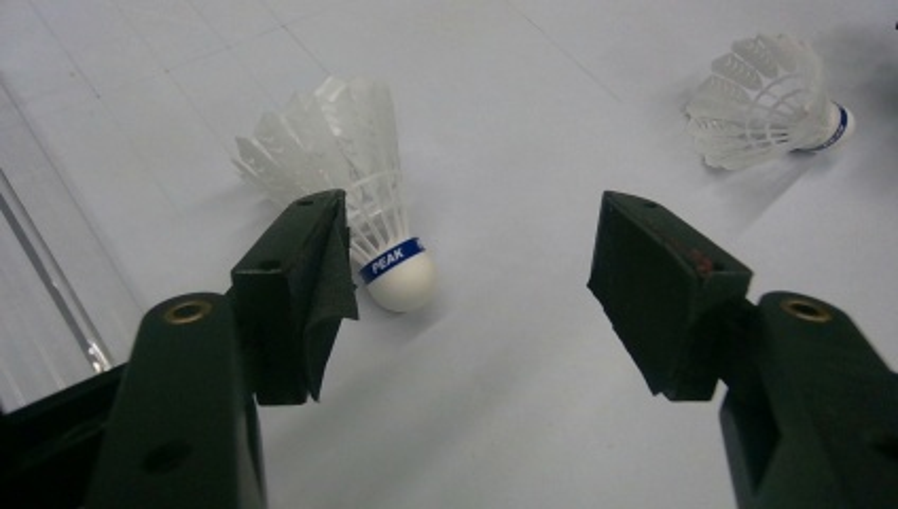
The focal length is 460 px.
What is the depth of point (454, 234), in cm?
20.0
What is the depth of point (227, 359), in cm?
6.5
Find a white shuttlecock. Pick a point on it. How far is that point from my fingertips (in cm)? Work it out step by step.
Where the fingertips would meet: pixel (469, 235), depth: about 10.8 cm
White shuttlecock: pixel (761, 111), depth: about 24.7 cm
Forward = object depth - fingertip depth = 24.7 - 10.8 = 13.9 cm
Right of the fingertips: about 16.4 cm
Down from the fingertips: about -7.3 cm
Total distance = sqrt(forward^2 + right^2 + down^2) = sqrt(13.9^2 + 16.4^2 + (-7.3)^2) = 22.7 cm
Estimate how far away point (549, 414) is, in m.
0.174
